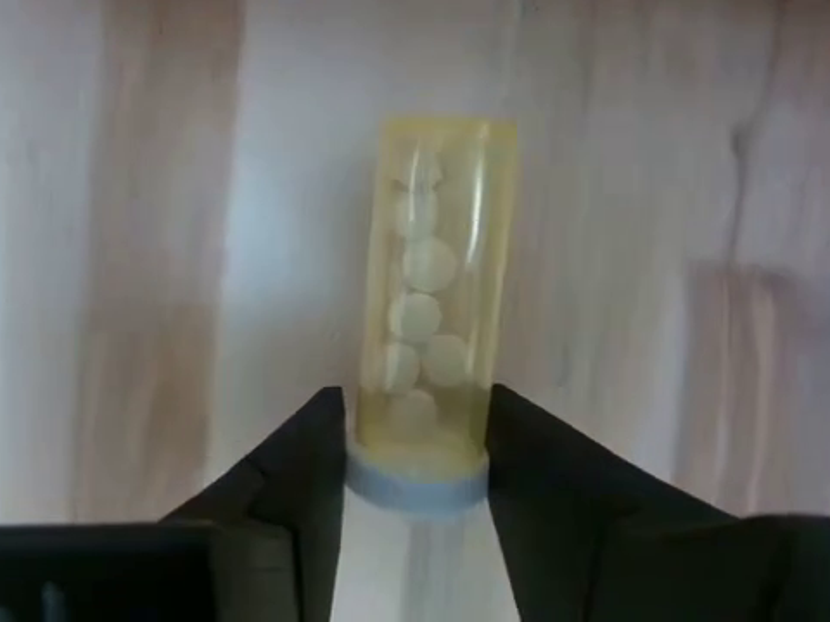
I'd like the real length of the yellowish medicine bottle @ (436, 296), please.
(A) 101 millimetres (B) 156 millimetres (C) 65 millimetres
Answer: (C)
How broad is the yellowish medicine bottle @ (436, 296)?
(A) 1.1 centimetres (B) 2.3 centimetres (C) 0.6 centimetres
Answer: (B)
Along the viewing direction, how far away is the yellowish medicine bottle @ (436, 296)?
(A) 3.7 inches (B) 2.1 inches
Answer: (A)
